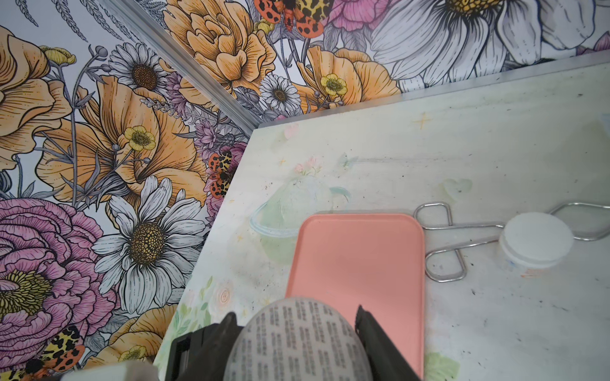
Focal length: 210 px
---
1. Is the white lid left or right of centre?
right
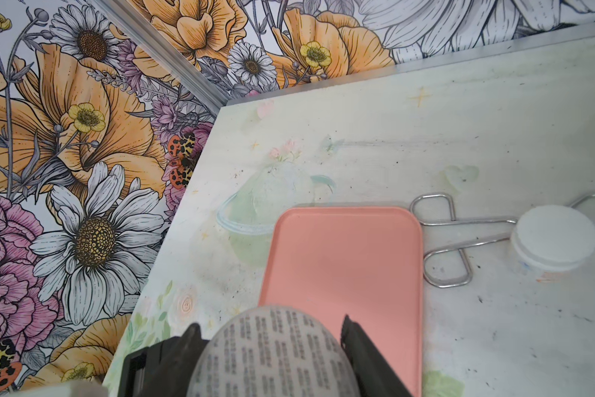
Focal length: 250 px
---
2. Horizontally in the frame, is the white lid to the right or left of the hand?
right
